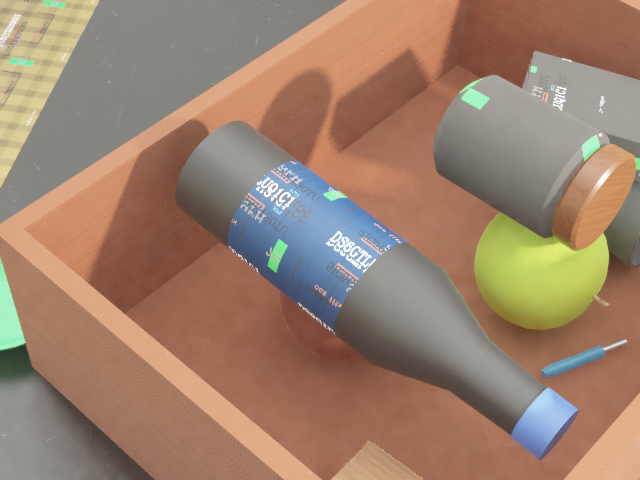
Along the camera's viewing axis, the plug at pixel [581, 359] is 642 mm out.
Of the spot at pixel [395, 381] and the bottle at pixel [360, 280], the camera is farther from the spot at pixel [395, 381].
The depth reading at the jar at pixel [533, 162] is 567 mm.
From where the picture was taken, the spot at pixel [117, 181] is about 587 mm away.
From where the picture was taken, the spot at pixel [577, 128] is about 573 mm away.
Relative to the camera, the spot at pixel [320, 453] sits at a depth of 603 mm.
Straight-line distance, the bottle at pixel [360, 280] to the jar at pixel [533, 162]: 115 mm.
